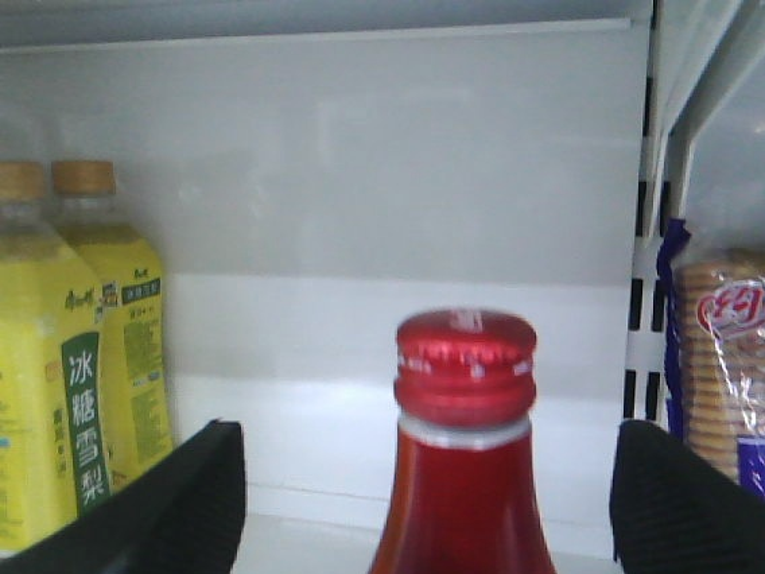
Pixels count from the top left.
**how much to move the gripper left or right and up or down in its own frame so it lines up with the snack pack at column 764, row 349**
right 5.2 inches, down 1.6 inches

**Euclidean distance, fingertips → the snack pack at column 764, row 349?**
roughly 7.7 inches

